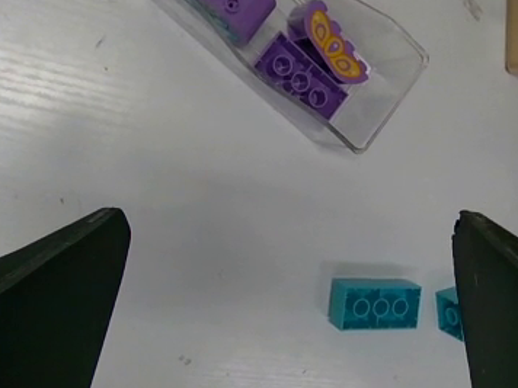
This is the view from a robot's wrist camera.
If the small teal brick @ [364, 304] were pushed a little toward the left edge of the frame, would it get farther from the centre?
No.

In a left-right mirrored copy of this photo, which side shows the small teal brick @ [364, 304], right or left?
Left.

